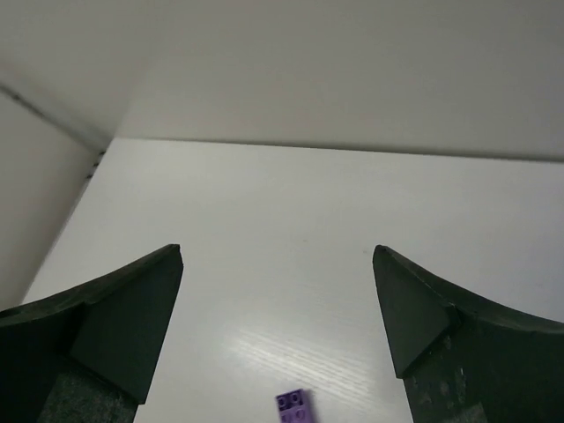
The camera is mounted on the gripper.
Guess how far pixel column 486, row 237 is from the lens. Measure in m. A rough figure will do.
0.38 metres
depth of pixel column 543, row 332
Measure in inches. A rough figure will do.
2 inches
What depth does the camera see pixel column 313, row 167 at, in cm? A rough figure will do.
51 centimetres
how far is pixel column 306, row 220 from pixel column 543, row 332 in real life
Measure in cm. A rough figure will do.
42 centimetres
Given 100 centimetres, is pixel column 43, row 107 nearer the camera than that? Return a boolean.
true
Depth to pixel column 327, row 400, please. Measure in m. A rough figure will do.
0.37 metres
